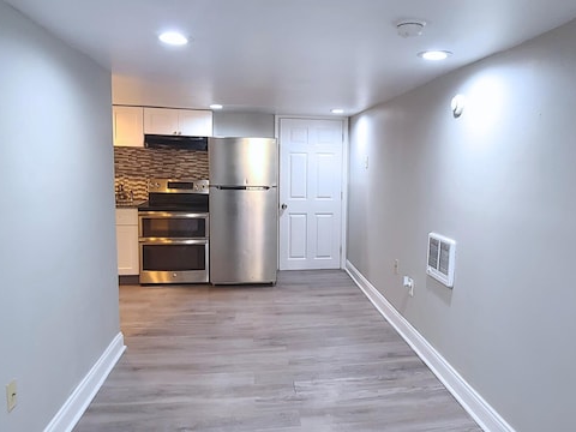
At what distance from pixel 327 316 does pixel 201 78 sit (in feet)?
7.84

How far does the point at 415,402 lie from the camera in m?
2.49

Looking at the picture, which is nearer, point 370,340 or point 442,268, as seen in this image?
point 442,268

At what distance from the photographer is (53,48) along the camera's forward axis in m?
1.97

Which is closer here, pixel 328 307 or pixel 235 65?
pixel 235 65

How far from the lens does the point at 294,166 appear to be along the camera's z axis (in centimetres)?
537

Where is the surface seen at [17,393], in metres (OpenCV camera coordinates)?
(-1.14, 0.74, 1.68)

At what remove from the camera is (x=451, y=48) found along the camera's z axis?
2.15 metres

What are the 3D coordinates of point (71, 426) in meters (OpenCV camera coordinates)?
(-1.16, 1.12, 2.13)

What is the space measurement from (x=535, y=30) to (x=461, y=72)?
27.9 inches

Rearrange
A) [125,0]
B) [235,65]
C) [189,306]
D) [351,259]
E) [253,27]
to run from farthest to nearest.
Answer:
[351,259], [189,306], [235,65], [253,27], [125,0]

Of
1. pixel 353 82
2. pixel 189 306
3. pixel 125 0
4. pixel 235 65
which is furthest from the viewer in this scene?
pixel 189 306

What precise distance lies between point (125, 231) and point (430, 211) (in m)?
3.29

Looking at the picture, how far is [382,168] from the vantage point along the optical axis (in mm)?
4063

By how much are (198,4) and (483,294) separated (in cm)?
208

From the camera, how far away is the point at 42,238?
6.12 ft

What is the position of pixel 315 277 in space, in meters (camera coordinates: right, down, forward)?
(0.34, 0.79, 5.22)

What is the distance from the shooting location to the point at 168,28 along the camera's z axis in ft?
6.04

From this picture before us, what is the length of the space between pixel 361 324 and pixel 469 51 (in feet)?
7.90

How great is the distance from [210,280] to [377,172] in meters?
2.25

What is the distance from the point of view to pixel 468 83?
250cm

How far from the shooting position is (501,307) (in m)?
2.20

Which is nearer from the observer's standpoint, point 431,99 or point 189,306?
point 431,99
